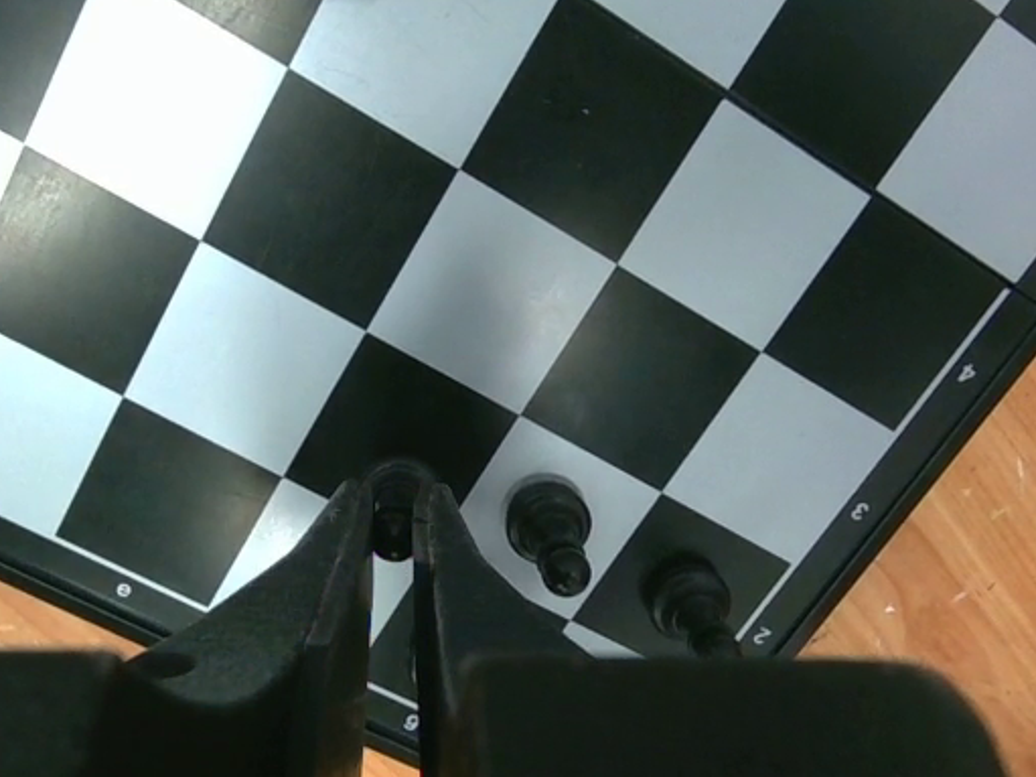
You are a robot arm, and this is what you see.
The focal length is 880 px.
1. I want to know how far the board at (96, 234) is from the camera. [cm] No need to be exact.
14 cm
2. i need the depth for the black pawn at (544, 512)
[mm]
159 mm
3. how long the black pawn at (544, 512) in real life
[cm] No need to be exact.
2 cm
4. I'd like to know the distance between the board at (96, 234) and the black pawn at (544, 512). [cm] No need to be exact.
9 cm
